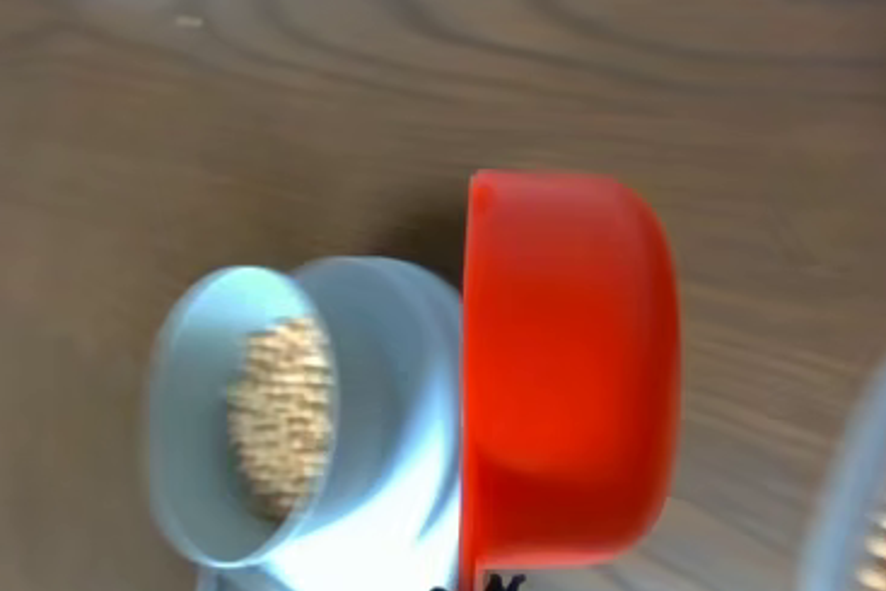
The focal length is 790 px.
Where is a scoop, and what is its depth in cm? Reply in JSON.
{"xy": [568, 261], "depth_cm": 9.3}
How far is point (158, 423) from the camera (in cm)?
34.8
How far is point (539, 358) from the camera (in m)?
0.090
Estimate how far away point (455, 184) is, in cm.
36.1
